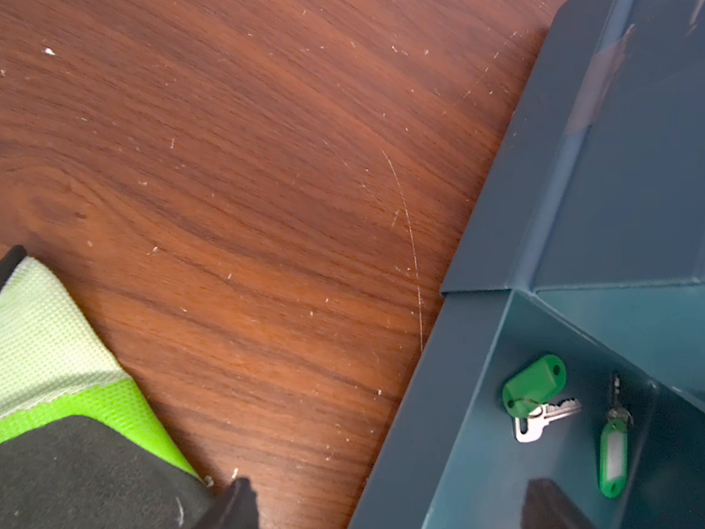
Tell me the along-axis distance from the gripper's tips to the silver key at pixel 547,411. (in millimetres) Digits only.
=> 120
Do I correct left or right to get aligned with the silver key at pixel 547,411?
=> right
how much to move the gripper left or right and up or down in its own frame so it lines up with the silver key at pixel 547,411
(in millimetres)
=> right by 98 / down by 105
